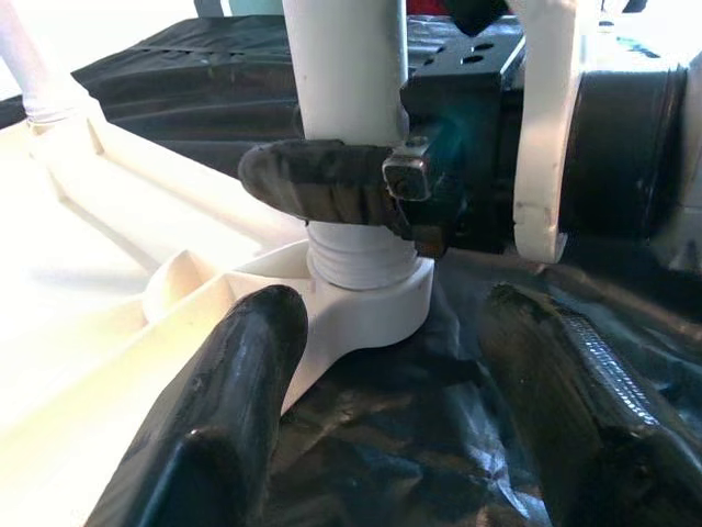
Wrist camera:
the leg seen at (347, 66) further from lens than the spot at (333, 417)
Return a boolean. False
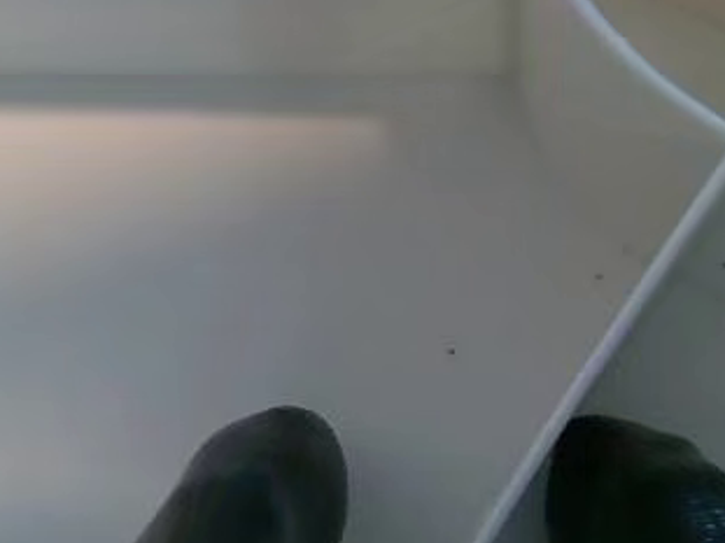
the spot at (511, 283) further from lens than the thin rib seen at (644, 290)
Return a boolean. True
